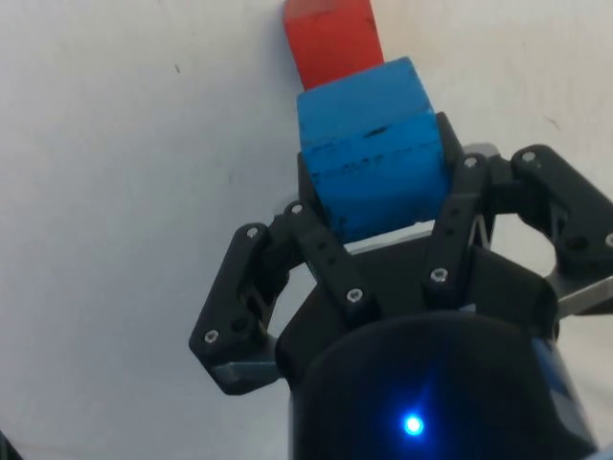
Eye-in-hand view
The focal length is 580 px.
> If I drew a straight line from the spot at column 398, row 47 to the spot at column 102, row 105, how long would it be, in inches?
7.9
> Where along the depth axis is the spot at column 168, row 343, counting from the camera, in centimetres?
52.4
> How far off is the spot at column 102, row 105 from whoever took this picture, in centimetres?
39.3
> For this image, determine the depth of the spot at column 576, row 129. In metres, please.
0.409
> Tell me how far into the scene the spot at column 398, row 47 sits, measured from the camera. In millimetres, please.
373
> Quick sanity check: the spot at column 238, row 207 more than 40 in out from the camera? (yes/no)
No.
